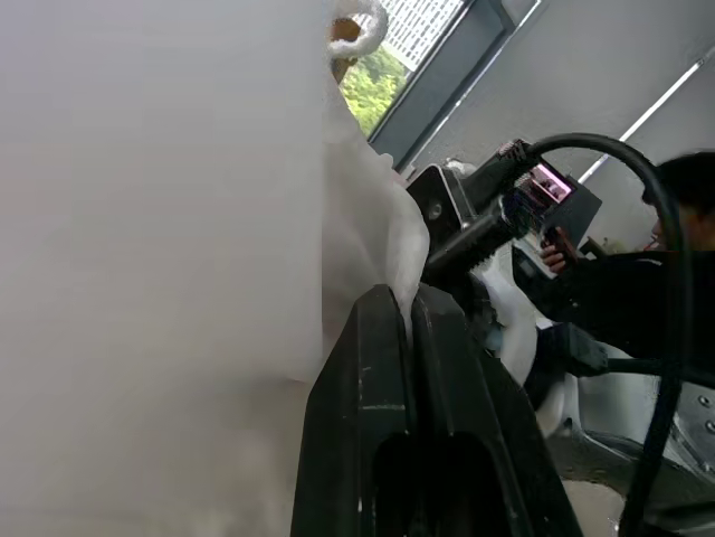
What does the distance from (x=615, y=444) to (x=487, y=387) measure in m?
0.187

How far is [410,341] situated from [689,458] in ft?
0.673

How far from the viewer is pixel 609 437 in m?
0.206

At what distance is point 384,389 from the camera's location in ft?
0.206

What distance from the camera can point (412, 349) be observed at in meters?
0.073

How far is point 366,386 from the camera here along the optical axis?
0.063 m

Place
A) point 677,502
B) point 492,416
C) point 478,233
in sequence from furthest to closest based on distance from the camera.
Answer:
point 677,502 → point 478,233 → point 492,416

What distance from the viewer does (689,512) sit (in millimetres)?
205

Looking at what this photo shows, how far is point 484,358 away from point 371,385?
0.019 metres

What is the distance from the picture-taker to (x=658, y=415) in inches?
6.83

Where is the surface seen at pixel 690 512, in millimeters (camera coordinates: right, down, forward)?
(156, 114, 204)

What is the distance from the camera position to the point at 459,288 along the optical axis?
0.150 m

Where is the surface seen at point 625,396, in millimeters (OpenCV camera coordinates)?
(129, 61, 211)

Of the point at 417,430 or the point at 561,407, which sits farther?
the point at 561,407

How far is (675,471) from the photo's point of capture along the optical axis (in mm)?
198

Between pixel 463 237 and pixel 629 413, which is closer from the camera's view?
pixel 463 237

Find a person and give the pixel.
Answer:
(701, 233)
